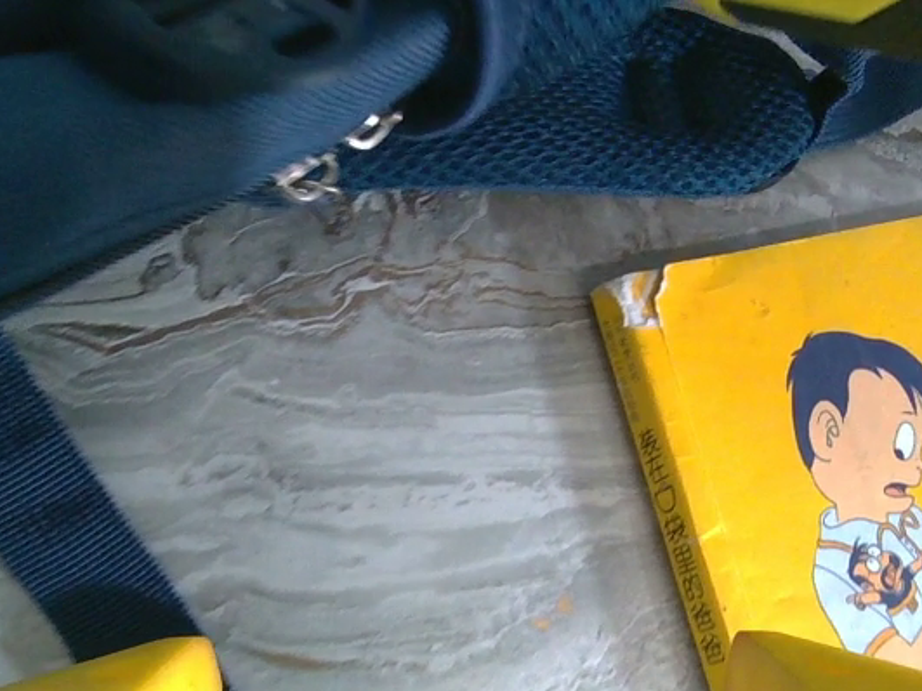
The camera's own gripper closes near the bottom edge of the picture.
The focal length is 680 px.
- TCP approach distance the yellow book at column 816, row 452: 0.088m
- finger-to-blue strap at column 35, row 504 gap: 0.099m
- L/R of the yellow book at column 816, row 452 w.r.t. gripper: right
